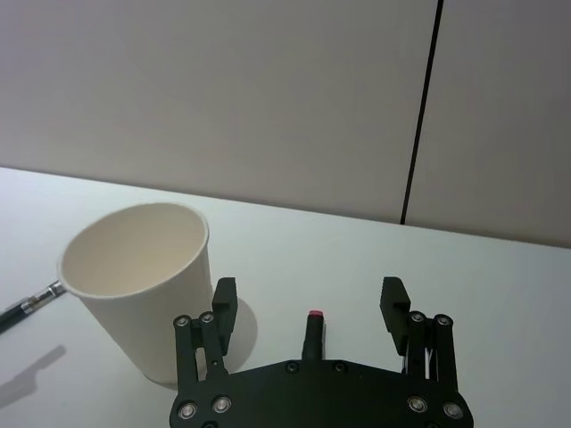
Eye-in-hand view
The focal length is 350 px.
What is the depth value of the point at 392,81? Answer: Around 31.8 cm
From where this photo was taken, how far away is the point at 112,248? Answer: Around 24.5 cm
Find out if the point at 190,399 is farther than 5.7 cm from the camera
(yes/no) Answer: Yes
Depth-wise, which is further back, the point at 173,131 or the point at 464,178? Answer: The point at 173,131
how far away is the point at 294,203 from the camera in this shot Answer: Around 43.4 cm
